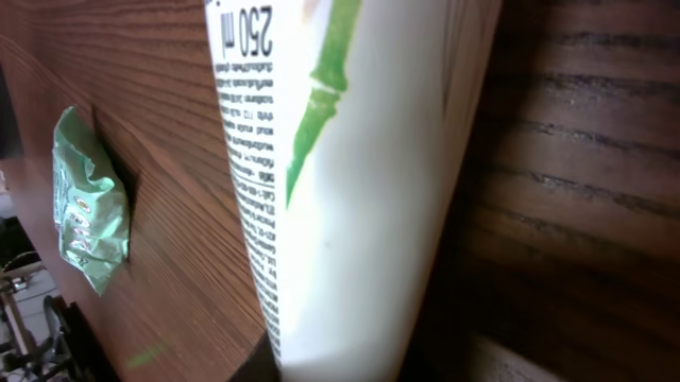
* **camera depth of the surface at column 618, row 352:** 2.7 in.
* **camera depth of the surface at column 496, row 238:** 3.1 in.
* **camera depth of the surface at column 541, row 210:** 2.9 in.
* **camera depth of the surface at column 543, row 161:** 2.8 in.
